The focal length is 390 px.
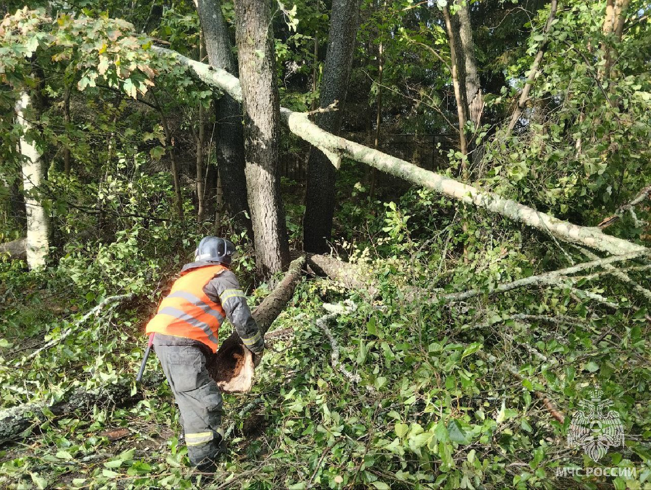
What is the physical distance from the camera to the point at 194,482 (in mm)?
2748

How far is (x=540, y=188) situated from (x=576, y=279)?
1205mm

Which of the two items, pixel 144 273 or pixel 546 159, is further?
pixel 144 273

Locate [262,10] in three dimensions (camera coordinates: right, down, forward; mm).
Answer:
(-740, -2746, 4512)

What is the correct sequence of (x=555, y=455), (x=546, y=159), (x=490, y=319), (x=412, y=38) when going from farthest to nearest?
(x=412, y=38) > (x=546, y=159) > (x=490, y=319) > (x=555, y=455)

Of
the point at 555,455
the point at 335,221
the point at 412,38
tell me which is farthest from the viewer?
the point at 335,221

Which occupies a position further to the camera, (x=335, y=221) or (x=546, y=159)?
(x=335, y=221)

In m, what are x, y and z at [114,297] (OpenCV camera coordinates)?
(-2.27, 0.56, 4.14)

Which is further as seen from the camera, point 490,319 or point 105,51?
point 105,51

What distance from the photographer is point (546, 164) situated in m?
3.77

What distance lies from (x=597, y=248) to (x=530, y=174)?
1051 millimetres

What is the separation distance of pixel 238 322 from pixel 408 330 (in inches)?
55.9

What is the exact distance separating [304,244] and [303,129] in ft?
6.74

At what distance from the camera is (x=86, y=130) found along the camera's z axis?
6477mm

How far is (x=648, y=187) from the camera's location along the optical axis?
304 centimetres

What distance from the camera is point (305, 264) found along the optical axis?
548cm

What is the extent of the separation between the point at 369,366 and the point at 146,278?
3520 mm

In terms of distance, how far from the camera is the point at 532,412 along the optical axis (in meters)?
2.36

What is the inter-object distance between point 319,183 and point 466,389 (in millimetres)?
4240

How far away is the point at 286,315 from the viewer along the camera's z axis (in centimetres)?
453

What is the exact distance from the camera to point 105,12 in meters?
4.16

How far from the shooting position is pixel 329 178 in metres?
5.98

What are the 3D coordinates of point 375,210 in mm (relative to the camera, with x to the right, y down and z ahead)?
(1112, -777, 8633)
